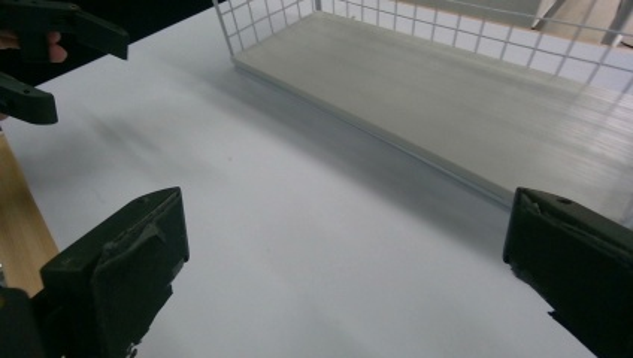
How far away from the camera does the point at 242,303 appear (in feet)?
0.68

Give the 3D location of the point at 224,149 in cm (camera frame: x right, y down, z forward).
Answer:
(-8.6, -2.7, 30.6)

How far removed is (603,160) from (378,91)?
180mm

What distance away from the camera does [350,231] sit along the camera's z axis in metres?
0.23

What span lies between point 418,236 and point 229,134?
0.660 ft

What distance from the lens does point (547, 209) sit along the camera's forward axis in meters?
0.07

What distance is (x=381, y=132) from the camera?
10.96 inches

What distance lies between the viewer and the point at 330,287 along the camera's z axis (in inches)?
8.21

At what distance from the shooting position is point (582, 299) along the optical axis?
0.221ft

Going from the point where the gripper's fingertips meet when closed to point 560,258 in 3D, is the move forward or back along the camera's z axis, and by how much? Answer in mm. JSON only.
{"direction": "back", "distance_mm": 41}

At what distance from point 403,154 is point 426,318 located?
134 mm

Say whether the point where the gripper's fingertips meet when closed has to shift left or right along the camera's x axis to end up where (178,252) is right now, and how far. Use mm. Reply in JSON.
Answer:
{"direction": "left", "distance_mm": 43}

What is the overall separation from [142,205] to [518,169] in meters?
0.24

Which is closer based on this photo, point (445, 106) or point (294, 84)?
point (445, 106)

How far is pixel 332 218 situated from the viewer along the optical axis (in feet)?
0.79

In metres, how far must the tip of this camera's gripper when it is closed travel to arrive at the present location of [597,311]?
0.07

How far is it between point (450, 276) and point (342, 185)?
4.01 inches

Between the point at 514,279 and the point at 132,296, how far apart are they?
210mm

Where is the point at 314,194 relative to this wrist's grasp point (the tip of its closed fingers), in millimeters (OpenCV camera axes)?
(-10, 6, 146)

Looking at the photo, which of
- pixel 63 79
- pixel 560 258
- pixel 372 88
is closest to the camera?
pixel 560 258

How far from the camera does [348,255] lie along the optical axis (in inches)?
8.69

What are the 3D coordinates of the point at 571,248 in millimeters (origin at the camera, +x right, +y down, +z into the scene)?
(54, 15, 68)

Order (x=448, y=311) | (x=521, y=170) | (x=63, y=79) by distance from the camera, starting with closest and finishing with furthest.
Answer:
(x=448, y=311), (x=521, y=170), (x=63, y=79)

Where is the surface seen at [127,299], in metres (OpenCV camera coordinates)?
(-0.037, 0.023, 0.063)

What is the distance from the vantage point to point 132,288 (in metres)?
0.06

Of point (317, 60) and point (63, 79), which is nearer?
point (317, 60)
